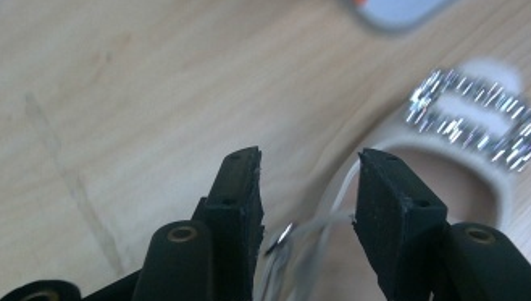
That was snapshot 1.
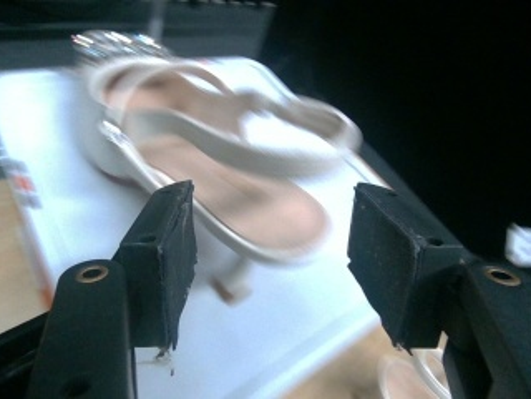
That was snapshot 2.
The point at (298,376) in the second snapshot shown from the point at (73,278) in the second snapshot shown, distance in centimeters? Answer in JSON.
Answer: {"estimate_cm": 32.7}
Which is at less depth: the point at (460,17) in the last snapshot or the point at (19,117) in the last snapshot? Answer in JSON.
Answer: {"estimate": "point at (19,117) in the last snapshot"}
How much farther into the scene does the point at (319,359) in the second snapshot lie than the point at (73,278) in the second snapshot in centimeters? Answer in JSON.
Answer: {"estimate_cm": 30.2}
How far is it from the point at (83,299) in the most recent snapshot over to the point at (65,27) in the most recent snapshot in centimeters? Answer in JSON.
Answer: {"estimate_cm": 185.4}
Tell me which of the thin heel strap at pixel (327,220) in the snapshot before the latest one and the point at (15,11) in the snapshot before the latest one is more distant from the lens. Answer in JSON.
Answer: {"estimate": "point at (15,11) in the snapshot before the latest one"}
